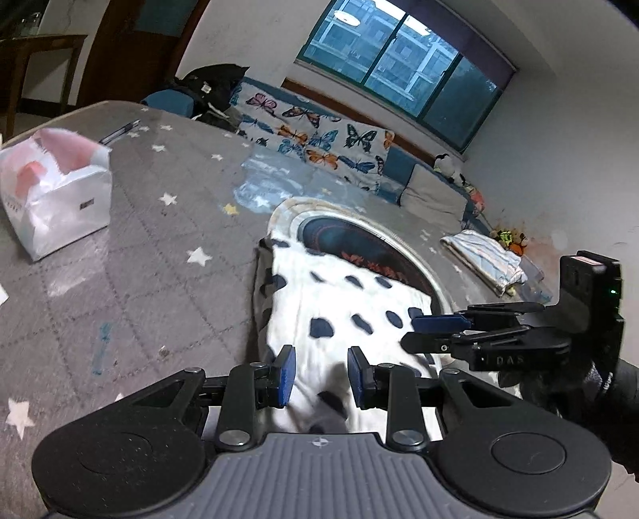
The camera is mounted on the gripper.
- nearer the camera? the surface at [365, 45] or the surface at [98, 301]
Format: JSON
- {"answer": "surface at [98, 301]"}
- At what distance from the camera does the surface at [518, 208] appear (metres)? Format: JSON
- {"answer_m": 2.10}
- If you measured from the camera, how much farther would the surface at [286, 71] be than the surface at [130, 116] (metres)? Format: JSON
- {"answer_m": 1.35}
